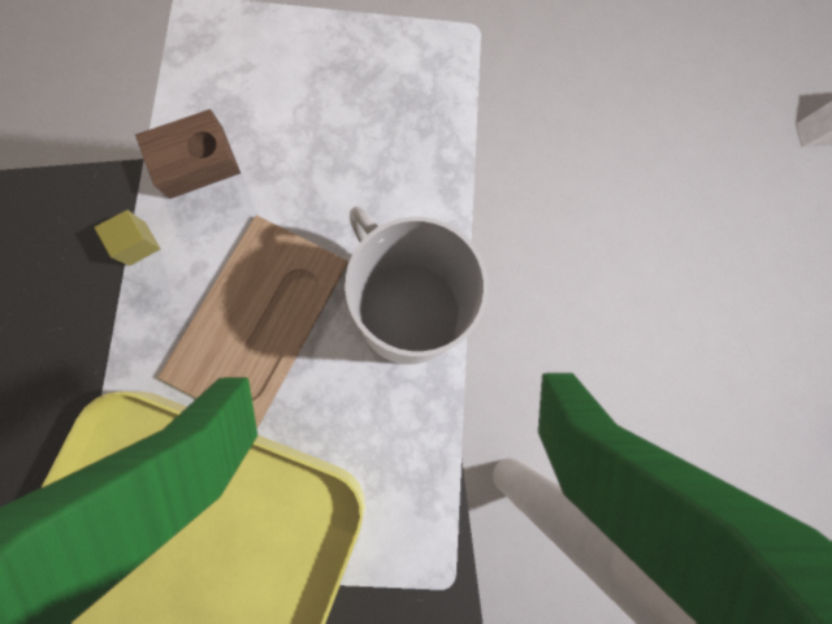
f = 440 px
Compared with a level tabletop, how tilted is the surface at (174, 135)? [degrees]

0

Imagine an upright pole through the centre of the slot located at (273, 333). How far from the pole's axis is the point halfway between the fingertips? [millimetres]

113

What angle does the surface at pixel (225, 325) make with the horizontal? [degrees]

0

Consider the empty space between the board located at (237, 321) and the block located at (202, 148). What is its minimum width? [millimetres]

46

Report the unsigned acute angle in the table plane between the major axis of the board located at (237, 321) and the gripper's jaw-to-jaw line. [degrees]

63

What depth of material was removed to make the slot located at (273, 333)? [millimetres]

4

